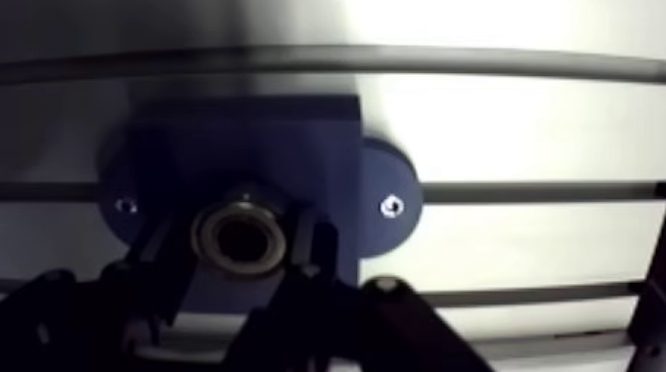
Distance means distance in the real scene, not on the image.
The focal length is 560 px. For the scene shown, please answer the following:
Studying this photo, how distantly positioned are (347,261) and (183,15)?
0.327 feet

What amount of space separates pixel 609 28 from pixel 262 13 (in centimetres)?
12.0

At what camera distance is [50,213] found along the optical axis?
21.0 centimetres

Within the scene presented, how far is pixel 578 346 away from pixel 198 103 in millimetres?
194

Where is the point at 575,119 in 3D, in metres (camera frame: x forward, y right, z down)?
(0.191, 0.089, -0.024)

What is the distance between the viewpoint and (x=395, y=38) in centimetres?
17.8

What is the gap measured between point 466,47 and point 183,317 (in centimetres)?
15.8

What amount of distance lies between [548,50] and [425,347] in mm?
120

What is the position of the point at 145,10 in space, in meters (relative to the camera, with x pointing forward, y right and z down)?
(0.174, -0.063, -0.058)

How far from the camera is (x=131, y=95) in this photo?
18.8 cm

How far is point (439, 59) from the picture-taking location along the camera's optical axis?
0.19m

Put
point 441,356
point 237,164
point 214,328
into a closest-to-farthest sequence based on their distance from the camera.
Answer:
point 441,356, point 237,164, point 214,328

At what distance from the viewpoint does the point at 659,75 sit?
0.617ft

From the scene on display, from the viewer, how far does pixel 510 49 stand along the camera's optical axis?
0.18m

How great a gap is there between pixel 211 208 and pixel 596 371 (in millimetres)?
188

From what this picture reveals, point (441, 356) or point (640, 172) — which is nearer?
point (441, 356)

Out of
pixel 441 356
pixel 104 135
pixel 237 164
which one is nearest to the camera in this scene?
pixel 441 356

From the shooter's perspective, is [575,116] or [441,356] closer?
[441,356]

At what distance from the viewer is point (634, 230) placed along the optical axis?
211 mm

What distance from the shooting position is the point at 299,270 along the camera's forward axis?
135 mm

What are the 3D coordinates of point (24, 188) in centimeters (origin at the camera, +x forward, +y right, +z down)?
(21.2, -13.1, 0.1)

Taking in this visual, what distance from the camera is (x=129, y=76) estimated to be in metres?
0.18

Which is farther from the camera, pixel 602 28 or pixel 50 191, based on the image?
pixel 50 191
